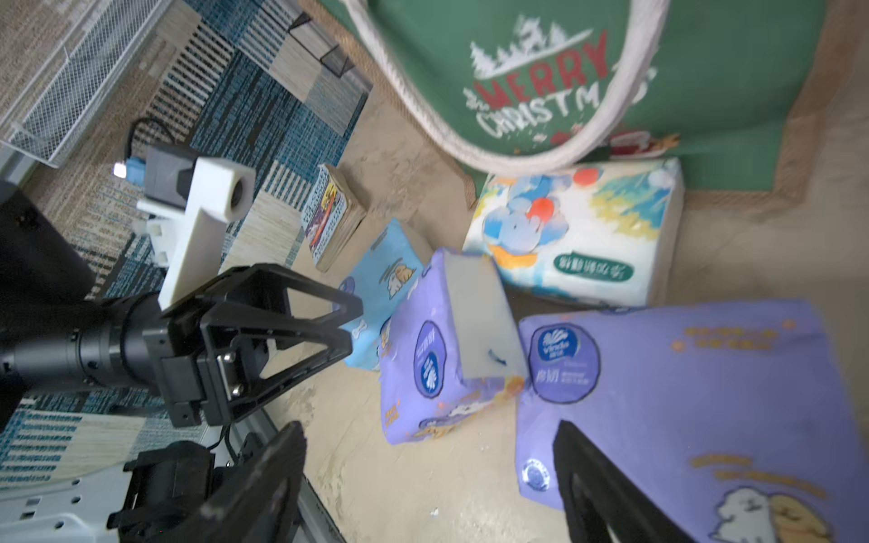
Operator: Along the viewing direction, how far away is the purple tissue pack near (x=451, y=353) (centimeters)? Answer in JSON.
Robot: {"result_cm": 18.2}
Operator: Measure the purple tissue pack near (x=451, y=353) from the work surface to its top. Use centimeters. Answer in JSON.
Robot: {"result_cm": 10.3}
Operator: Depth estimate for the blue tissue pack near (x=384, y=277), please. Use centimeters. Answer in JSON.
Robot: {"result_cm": 32.5}
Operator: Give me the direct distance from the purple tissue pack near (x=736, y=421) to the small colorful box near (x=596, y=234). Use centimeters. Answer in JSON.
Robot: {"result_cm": 10.7}
